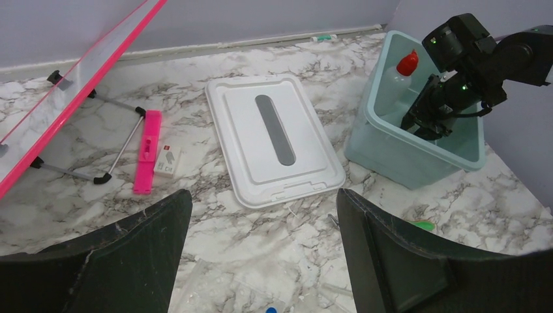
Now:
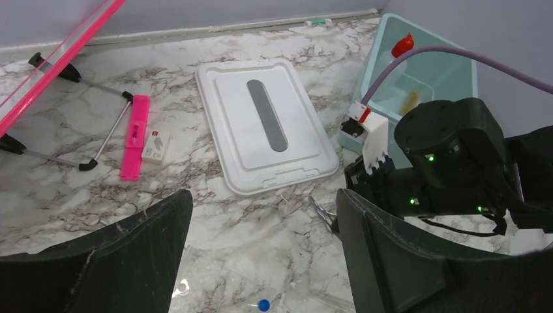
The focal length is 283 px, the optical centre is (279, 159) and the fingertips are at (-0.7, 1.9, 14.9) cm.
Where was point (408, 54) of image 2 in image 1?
[413, 70]
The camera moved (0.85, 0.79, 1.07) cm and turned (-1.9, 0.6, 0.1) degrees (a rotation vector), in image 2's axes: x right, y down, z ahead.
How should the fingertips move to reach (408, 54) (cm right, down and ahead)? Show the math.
Same point in image 1: (413, 70)
Lens distortion: small
Corrected for the turn = (413, 70) rotated by (1.9, -0.6, -0.1) degrees = (411, 60)
Disparity in y = 60 - 54 = 6 px, too small to triangulate
Estimated depth ≈ 31.2 cm
Right of the camera ≈ 14.4 cm
Down from the camera ≈ -11.7 cm
From the fingertips = (right, down, depth) - fingertips = (14.4, -11.7, 31.2) - (-0.7, 1.9, 14.9) = (15.1, -13.6, 16.3) cm
If I closed now, would that point be between the fingertips? no
